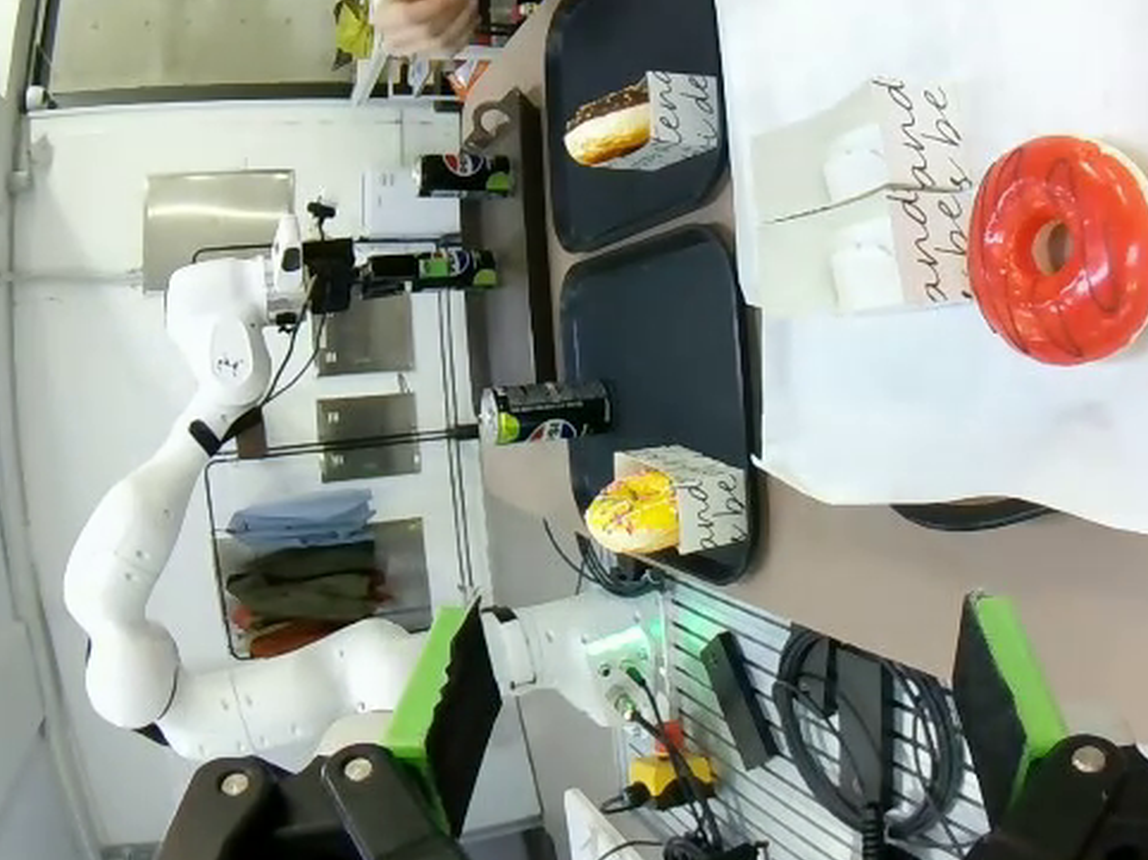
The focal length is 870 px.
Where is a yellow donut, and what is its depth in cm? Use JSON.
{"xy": [632, 518], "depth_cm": 58.9}
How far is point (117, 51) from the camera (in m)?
2.869
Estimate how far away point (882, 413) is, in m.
0.422
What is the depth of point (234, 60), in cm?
308.2
